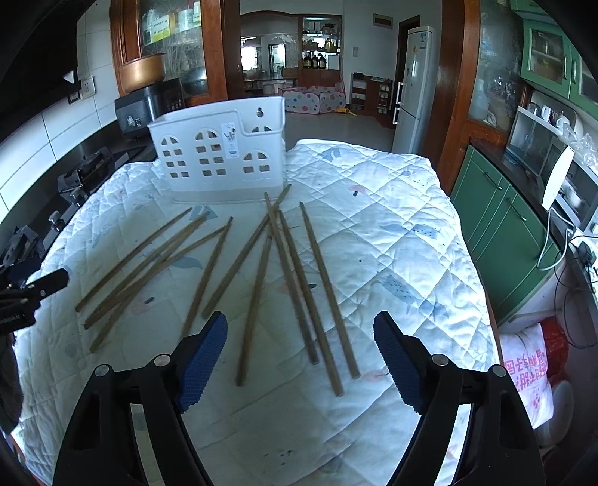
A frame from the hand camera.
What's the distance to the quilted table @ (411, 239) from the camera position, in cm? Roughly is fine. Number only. 28
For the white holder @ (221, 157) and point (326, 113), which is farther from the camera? point (326, 113)
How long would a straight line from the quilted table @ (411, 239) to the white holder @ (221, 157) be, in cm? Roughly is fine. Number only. 28
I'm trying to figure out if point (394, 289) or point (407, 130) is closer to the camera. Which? point (394, 289)
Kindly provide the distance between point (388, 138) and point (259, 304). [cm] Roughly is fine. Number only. 320
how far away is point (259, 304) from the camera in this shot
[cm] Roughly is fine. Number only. 22
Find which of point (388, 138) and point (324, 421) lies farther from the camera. point (388, 138)
